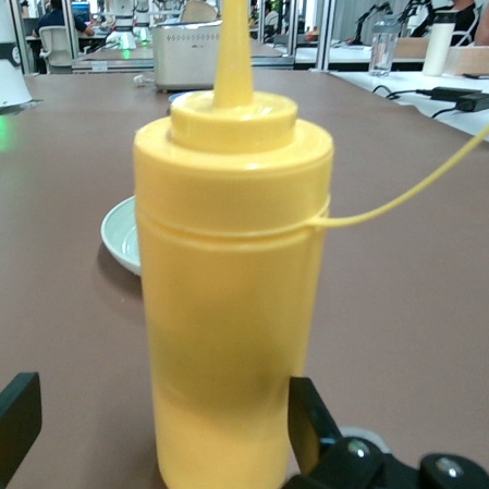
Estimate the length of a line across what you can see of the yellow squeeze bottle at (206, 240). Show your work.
Actual size ≈ 5.5 cm
Opposite edges: (139, 240), (322, 240)
Apparent size = 322 − 139 = 183 px
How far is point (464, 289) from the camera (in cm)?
33.4
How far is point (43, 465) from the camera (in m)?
0.208
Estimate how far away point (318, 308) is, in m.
0.316
